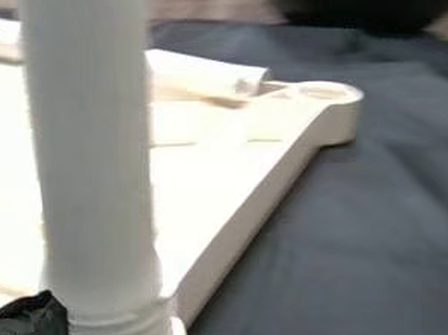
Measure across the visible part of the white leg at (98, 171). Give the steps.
Actual size ~ 3.2 cm
Opposite edges: (39, 176), (148, 167)
Apparent size = sqrt((148 - 39)**2 + (176 - 167)**2) = 109 px
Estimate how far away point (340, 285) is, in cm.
32.9
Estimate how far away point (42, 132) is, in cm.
17.5
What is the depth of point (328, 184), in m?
0.441
